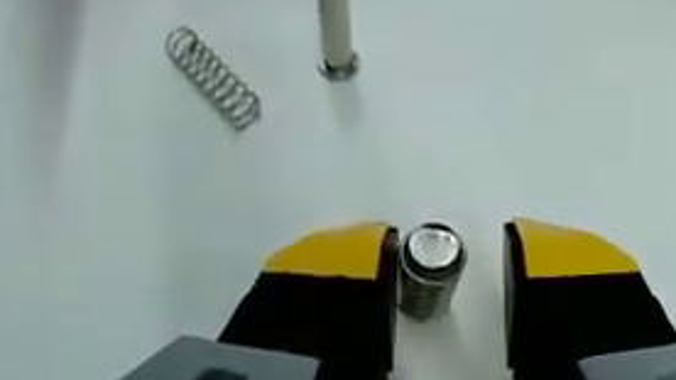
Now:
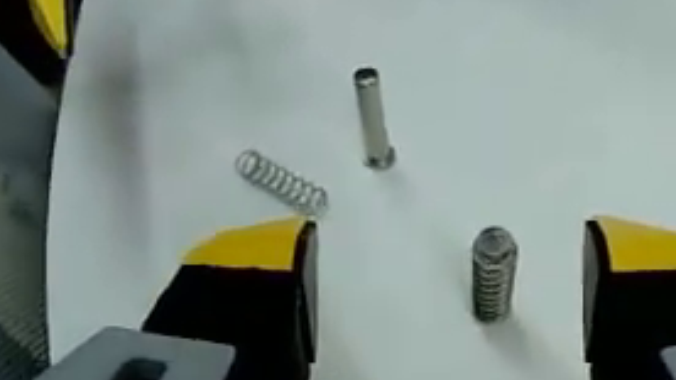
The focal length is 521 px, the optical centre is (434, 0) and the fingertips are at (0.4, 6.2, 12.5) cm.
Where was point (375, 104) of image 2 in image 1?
out of view
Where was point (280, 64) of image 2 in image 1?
out of view
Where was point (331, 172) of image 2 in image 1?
[272, 74]
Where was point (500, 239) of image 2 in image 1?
[443, 243]
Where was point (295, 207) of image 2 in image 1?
[220, 110]
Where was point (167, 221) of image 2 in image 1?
[87, 95]
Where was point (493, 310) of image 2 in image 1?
[427, 313]
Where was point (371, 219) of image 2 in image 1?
[307, 143]
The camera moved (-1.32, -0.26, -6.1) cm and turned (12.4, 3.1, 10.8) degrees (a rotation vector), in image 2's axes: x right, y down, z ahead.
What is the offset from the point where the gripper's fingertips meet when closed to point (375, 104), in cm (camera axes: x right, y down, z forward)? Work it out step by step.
In image 1: out of view, so can't triangulate
Depth ≈ 24.0 cm
Right of the camera = (x - centre x) · depth / focal length = (375 - 434) · 24.0 / 521 = -2.7 cm
Down from the camera = (y - centre y) · depth / focal length = (104 - 0) · 24.0 / 521 = 4.8 cm
Offset = (right, down, depth) - fingertips = (-2.7, 4.8, 24.0) - (0.4, 6.2, 12.5) = (-3.1, -1.4, 11.5) cm
Between the fingers? no
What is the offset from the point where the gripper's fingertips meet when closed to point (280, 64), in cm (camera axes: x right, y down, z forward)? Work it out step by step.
In image 1: out of view, so can't triangulate
Depth ≈ 33.9 cm
Right of the camera ≈ -10.4 cm
Down from the camera ≈ 4.4 cm
Offset = (right, down, depth) - fingertips = (-10.4, 4.4, 33.9) - (0.4, 6.2, 12.5) = (-10.8, -1.8, 21.4) cm
Between the fingers? no
